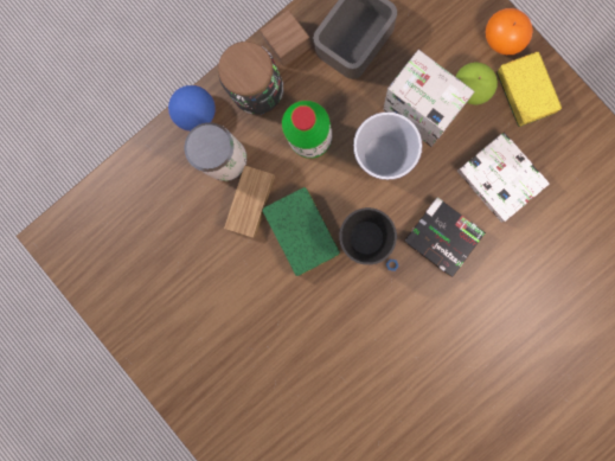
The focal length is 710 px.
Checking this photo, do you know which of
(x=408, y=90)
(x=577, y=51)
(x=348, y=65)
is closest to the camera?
(x=408, y=90)

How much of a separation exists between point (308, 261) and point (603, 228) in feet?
1.402

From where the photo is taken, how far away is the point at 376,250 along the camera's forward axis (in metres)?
1.035

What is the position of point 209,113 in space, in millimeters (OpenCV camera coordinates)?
(-140, -167, 1013)

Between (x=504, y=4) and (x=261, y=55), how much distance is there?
1.257 feet

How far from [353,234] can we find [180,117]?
0.298m

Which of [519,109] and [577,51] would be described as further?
[577,51]

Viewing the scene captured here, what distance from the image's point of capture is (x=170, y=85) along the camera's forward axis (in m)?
1.799

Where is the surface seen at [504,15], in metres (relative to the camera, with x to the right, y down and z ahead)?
(0.276, -0.301, 0.983)

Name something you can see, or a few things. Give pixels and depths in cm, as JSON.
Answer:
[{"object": "box", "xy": [427, 96], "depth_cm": 89.9}, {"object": "cup", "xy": [367, 236], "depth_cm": 103.7}, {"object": "block", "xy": [286, 38], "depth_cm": 100.6}]

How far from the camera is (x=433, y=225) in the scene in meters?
1.010

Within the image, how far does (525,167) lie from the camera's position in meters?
1.001

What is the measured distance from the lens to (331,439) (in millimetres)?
1035

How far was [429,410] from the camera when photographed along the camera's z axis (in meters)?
1.027

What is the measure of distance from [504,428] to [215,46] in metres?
1.193

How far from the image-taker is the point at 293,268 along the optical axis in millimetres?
1014

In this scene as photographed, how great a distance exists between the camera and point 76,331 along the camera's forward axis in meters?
1.794
